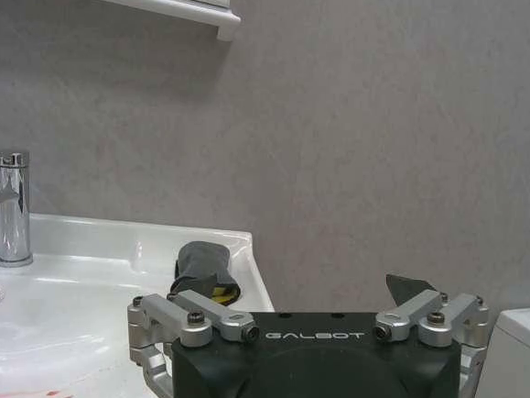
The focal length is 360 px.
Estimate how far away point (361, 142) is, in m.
0.756
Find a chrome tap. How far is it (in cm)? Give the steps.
Location: (13, 206)
Opposite edges: (14, 151), (14, 266)
Size in the image = 266 - 151 = 115 px
Actual size: about 18.9 cm
Depth = focal length * actual size / size in the image = 360 * 18.9 / 115 = 59.2 cm
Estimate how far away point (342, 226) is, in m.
0.788
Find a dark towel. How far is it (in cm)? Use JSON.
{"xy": [205, 265], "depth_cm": 57.8}
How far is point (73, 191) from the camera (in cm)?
65.1
